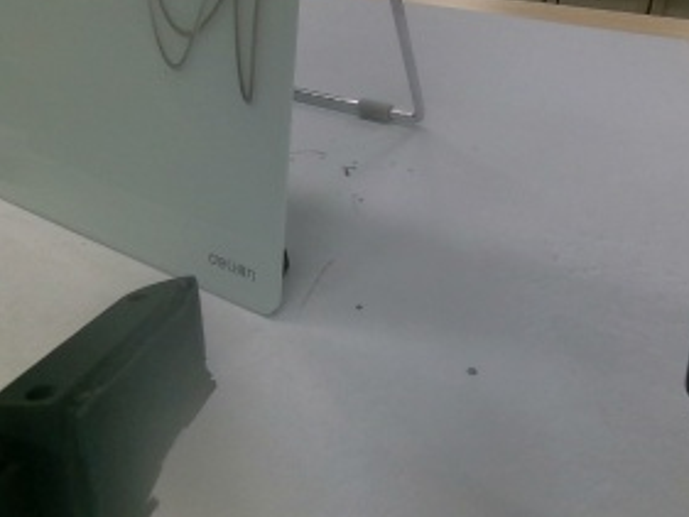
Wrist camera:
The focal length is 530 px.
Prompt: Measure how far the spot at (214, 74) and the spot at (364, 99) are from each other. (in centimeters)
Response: 15.5

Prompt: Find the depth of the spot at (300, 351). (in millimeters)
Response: 176

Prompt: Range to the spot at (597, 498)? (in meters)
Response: 0.128

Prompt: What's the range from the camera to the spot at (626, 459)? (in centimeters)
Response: 13.5

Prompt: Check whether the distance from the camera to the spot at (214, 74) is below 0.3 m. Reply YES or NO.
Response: YES

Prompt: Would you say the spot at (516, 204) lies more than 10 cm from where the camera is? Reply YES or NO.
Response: YES

